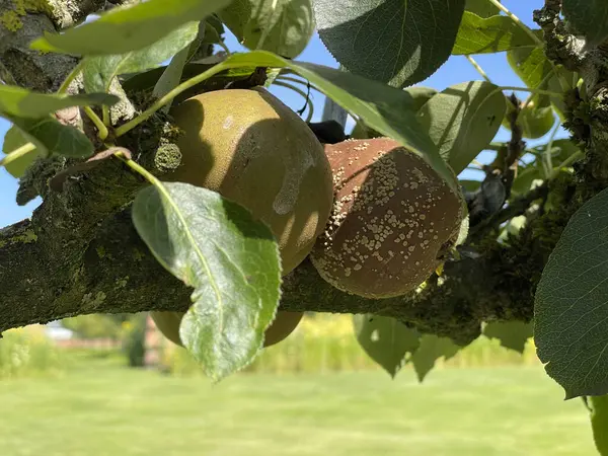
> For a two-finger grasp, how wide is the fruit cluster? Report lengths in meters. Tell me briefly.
0.119 m
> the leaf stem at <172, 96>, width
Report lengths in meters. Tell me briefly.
Looks like 0.002 m.
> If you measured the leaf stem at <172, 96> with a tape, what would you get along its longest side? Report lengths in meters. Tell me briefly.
It's about 0.044 m long.
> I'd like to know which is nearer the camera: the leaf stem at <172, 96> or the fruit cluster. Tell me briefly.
Looks like the leaf stem.
